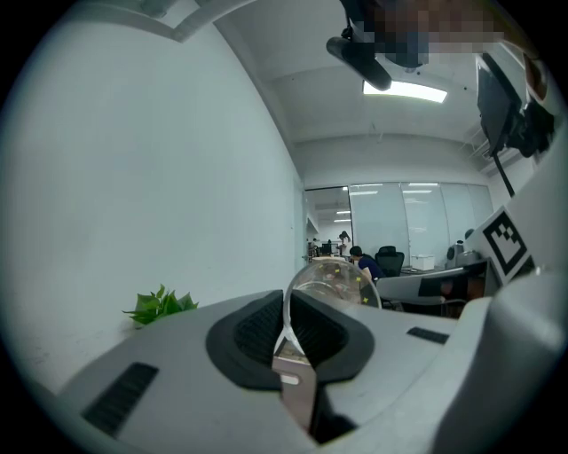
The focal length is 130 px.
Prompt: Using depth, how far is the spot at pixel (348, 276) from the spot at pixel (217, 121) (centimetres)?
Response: About 78.5 cm, straight-line.

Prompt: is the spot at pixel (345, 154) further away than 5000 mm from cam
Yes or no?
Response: No

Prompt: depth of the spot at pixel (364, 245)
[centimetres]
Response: Its depth is about 216.5 cm.

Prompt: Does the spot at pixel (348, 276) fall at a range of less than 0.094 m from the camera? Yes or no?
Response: No

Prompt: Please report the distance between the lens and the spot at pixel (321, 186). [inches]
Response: Its depth is about 97.7 in.

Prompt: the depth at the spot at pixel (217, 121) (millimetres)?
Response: I'd estimate 509 mm.

